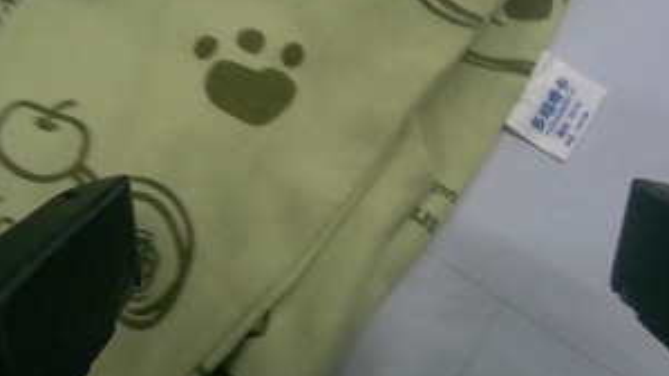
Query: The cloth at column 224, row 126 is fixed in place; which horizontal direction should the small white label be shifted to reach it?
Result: left
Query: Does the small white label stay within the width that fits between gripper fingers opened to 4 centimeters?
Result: yes
